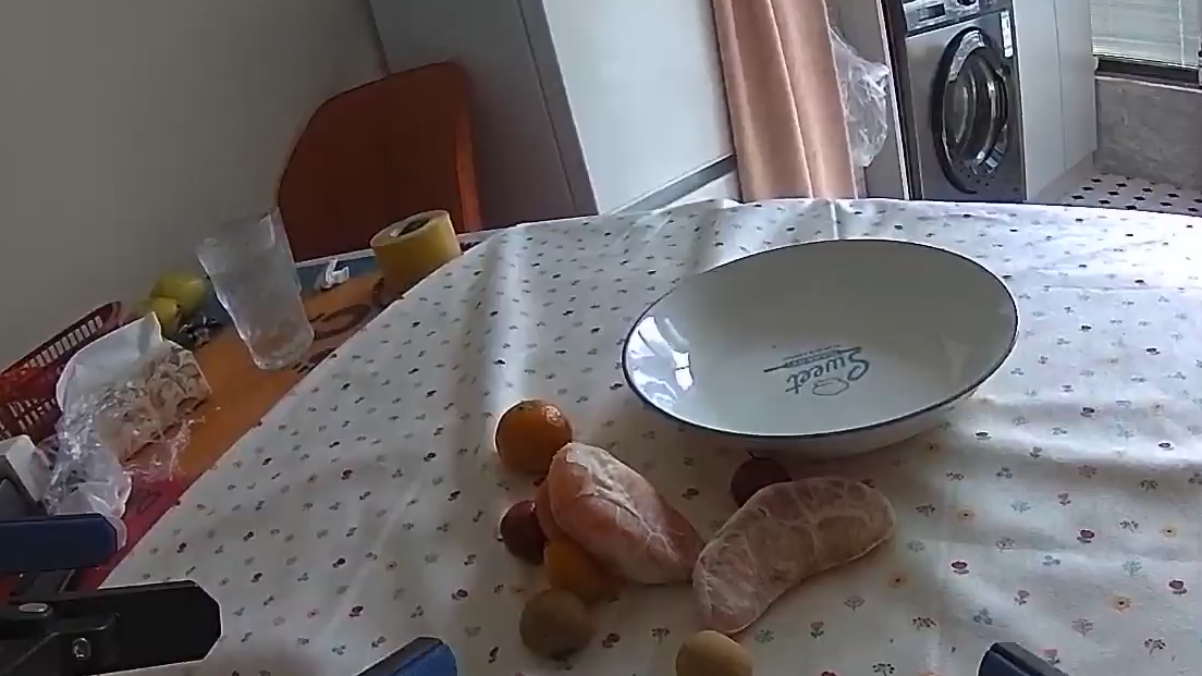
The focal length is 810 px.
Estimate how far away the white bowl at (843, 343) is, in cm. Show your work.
Real size ≈ 20.0 cm
Edges: (624, 347), (1010, 347)
Apparent size = 1010 − 624 = 386 px
Depth = focal length × real size / apparent size = 810 × 20.0 / 386 = 42.0 cm
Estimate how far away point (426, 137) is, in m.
1.21
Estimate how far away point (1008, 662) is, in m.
0.12
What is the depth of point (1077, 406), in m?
0.37
